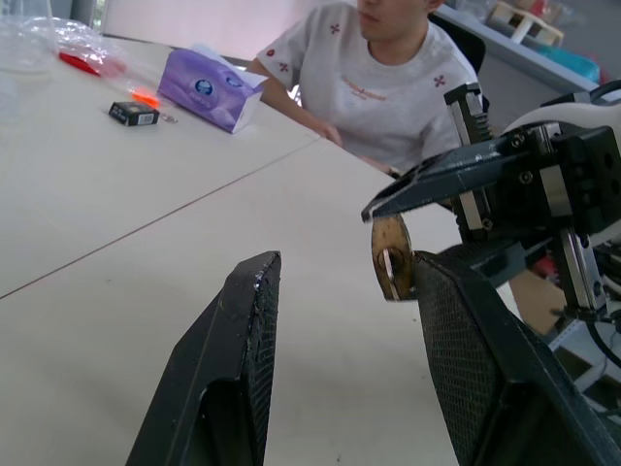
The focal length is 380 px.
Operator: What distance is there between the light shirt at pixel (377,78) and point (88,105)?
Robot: Approximately 26.0 inches.
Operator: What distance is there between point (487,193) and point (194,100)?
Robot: Approximately 18.0 inches.
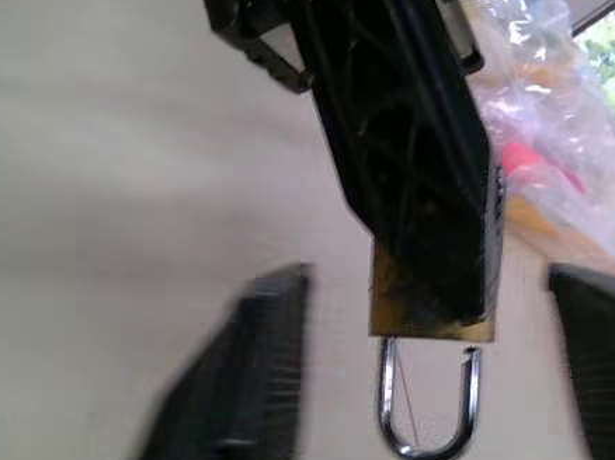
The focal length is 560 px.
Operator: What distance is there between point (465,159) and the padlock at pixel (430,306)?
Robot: Approximately 1.1 inches.
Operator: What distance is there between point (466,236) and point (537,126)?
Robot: Approximately 17.4 inches.
